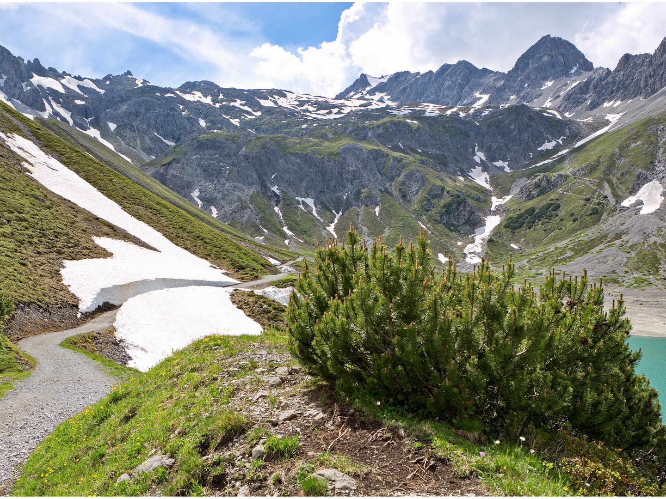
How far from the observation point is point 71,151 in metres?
78.5

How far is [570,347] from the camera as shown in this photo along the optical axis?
690 cm

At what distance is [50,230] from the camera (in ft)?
133

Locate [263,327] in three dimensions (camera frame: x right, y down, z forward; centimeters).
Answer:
(-650, 750, 3267)

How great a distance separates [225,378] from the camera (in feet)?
32.7

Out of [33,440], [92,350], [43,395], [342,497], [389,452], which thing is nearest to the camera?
[342,497]

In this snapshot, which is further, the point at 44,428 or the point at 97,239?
the point at 97,239

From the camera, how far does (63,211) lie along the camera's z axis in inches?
1900

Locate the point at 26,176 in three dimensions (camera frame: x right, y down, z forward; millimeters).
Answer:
(-47235, -11317, 54665)

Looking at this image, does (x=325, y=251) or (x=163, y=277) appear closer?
(x=325, y=251)

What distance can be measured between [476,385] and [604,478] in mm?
2220

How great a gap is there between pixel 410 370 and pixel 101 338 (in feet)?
88.8

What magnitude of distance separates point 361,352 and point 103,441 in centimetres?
720

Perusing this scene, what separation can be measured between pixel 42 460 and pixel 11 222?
1576 inches

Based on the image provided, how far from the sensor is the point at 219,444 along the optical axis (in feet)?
22.6

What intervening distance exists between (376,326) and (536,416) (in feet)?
11.7

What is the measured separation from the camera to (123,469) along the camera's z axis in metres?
7.19

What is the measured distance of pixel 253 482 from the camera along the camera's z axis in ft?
19.0

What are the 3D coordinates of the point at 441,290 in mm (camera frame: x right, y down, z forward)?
(2434, 924, 7444)

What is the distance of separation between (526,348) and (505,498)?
8.76ft

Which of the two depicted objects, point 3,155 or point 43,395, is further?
point 3,155

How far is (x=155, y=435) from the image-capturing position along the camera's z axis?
7923mm

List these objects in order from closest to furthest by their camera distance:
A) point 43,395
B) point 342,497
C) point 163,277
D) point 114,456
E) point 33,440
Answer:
1. point 342,497
2. point 114,456
3. point 33,440
4. point 43,395
5. point 163,277
